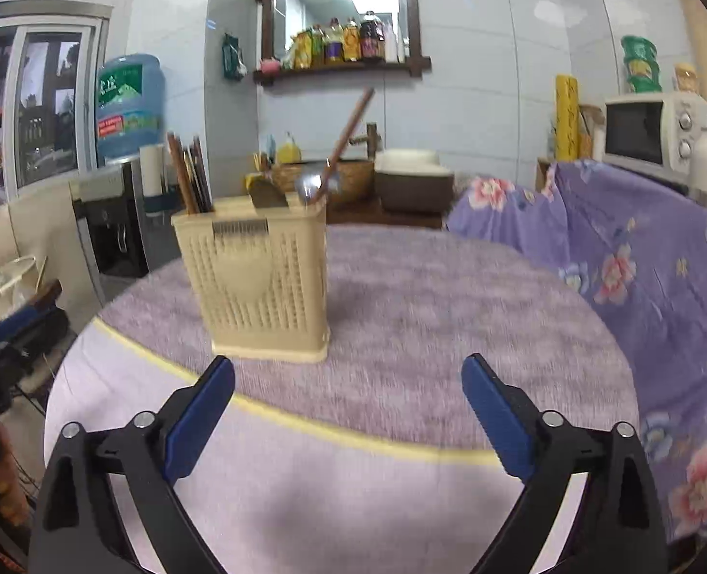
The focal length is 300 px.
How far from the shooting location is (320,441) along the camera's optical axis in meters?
0.21

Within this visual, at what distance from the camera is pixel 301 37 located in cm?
91.4

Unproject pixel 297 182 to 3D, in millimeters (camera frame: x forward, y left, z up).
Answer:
(280, 56, 104)

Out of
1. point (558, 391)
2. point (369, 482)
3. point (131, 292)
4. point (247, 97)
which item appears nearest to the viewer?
point (369, 482)

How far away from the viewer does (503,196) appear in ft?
2.40

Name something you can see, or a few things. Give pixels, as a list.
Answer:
- purple floral cloth (637,261)

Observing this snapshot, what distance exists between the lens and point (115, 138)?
2.223ft

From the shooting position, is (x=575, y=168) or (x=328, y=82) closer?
(x=575, y=168)

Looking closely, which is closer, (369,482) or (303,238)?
(369,482)

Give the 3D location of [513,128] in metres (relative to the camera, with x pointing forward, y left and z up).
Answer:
(1.018, -0.698, 0.677)

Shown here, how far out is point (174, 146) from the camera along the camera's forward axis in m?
0.24

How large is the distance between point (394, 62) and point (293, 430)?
1239mm

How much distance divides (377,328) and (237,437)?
0.20 m

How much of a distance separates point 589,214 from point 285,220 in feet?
3.02

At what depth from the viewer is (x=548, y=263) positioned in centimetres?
75.5

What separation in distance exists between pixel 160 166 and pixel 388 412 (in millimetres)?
960

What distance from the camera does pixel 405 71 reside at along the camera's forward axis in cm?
99.5

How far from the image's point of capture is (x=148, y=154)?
0.70m
